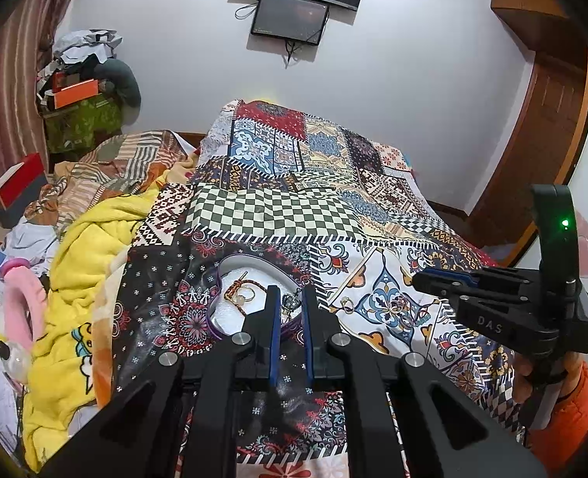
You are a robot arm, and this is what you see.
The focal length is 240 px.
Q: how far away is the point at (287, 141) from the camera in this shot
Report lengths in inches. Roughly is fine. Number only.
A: 27
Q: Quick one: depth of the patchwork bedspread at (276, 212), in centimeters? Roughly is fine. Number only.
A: 35
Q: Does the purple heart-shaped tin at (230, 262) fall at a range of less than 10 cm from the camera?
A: no
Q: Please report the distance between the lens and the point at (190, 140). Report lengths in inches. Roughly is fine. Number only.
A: 34
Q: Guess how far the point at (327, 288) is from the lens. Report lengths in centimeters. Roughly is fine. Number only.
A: 28
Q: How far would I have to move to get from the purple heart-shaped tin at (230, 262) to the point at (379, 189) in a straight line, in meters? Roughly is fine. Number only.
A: 0.59
